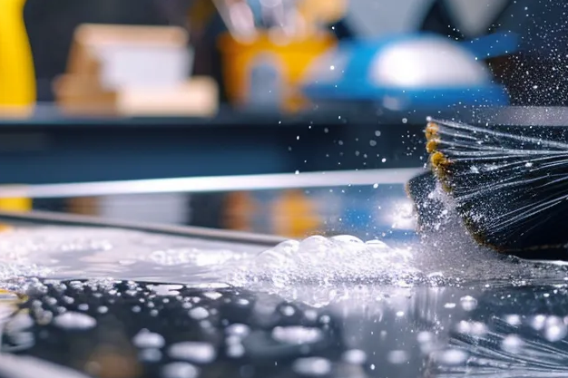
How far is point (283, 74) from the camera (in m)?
2.842
